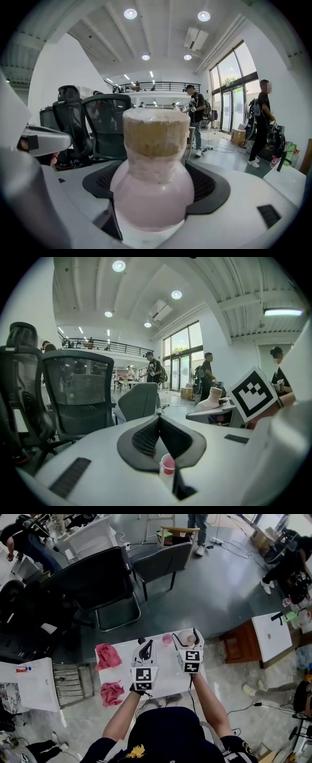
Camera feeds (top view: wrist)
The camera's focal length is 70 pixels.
<question>what depth is pixel (166, 62) at
Report lengths in metres. Just the number.</question>
<answer>4.09</answer>
<question>Tell me whether pixel (118, 103) is closer to the camera than pixel (141, 80). Write 1 for yes and 0 for no.</question>
<answer>1</answer>
<question>Tell me how far into the scene pixel (94, 84) sits, measured from the camera. Report lengths in metres. Just the number.</question>
<answer>2.14</answer>
